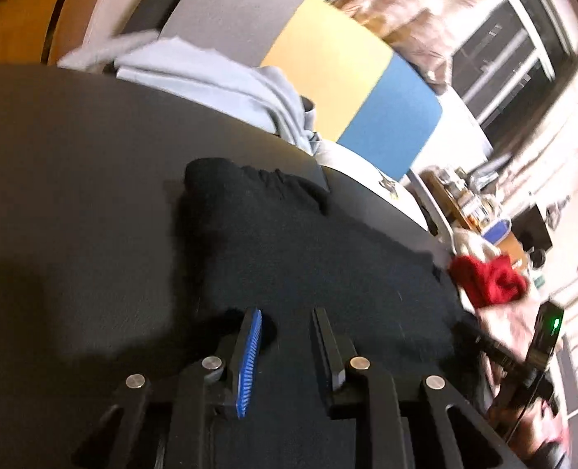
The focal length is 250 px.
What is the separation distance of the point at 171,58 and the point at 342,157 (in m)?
0.607

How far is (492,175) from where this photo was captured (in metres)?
1.299

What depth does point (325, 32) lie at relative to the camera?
676mm

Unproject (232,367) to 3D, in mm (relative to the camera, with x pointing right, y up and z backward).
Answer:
(-18, -43, -72)

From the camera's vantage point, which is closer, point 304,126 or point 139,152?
point 139,152

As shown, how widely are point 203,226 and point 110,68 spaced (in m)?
0.634

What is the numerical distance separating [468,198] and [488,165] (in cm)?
41.5

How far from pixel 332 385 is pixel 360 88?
3.231 feet

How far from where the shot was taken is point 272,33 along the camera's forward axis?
66.3 cm

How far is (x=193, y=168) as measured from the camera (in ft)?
0.583

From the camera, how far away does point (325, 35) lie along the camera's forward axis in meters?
0.682

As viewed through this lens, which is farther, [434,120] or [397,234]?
[434,120]

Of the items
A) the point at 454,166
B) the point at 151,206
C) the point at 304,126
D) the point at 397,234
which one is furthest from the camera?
the point at 454,166

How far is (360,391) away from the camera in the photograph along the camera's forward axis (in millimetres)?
65

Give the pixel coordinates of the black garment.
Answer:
[290, 248]

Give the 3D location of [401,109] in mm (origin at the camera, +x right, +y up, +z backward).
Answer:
(464, 519, -878)

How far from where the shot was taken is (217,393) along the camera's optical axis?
62 mm

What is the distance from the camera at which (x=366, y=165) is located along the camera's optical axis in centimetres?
81.4
